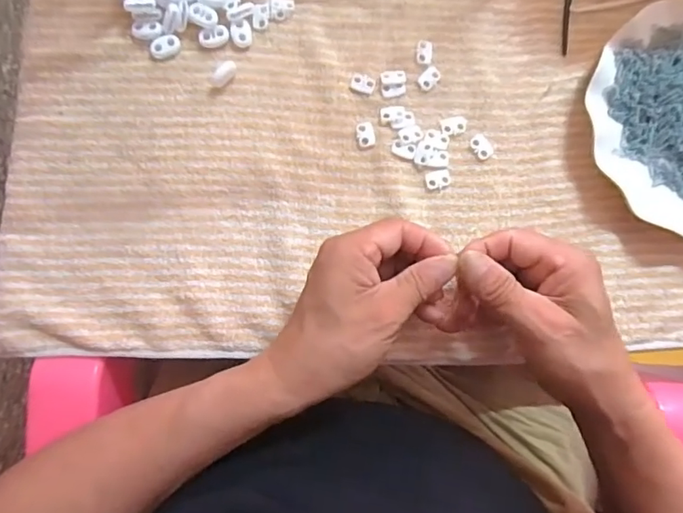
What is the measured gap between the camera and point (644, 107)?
389 millimetres

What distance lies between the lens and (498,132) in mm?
397

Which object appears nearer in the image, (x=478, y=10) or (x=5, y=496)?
(x=5, y=496)

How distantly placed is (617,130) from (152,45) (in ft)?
1.158

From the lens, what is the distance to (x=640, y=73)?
387mm

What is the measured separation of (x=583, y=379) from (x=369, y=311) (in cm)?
12.5

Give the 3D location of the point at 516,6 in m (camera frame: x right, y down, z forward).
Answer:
(0.138, -0.198, 0.409)

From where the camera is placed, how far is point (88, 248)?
37.0cm

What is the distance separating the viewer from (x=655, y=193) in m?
0.388

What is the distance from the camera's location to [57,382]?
37.7 cm

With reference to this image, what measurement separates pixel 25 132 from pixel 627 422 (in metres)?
0.441

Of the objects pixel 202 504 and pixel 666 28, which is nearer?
pixel 202 504

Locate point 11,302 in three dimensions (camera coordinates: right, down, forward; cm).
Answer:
(-23.0, 3.2, 36.0)

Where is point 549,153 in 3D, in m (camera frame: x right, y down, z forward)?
(0.160, -0.079, 0.396)

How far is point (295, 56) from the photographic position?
0.394 meters

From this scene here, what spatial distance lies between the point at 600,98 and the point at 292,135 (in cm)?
23.2

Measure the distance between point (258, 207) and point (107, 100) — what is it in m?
0.140

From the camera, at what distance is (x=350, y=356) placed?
285mm

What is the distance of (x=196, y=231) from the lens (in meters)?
0.375

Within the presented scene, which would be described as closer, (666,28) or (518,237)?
(518,237)

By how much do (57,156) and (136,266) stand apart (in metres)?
0.101
